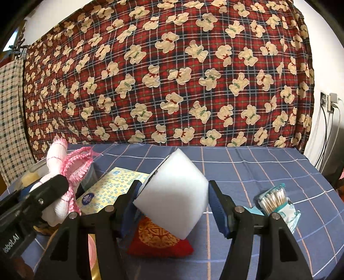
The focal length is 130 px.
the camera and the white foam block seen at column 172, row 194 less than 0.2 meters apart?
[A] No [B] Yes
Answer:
[B] Yes
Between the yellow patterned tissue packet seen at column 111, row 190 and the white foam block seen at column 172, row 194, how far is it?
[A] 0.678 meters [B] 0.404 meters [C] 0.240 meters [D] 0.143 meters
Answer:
[D] 0.143 meters
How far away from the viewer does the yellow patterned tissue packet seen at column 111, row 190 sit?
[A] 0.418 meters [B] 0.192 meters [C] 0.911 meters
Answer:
[B] 0.192 meters
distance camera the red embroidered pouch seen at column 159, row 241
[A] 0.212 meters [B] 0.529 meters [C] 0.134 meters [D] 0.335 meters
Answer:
[C] 0.134 meters
